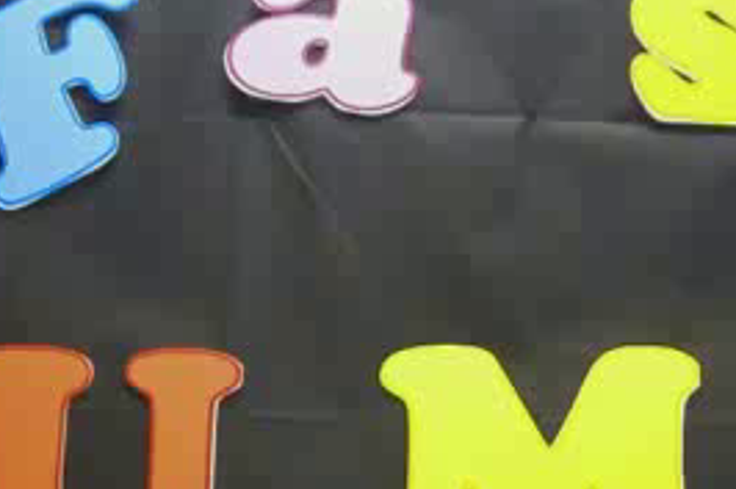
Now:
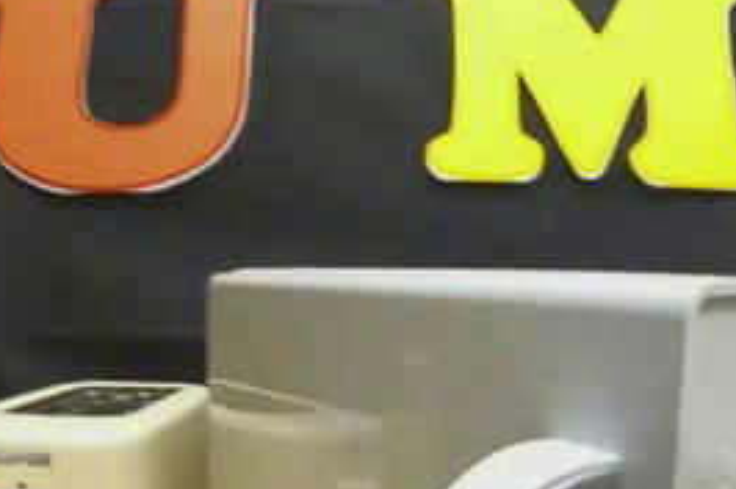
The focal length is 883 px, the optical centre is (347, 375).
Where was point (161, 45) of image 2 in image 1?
[131, 453]
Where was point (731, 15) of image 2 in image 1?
[687, 406]
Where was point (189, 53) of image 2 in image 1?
[157, 465]
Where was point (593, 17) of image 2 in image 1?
[546, 425]
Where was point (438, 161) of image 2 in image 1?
out of view
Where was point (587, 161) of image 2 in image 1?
out of view
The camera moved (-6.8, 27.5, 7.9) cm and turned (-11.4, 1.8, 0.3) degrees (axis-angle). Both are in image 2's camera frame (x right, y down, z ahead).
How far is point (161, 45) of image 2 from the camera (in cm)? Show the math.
Match in image 1: (131, 453)
Lens distortion: too large to triangulate
Estimated depth ≈ 78.9 cm
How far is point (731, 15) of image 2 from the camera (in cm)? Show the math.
Match in image 1: (687, 406)
Lens distortion: too large to triangulate
Estimated depth ≈ 77.0 cm
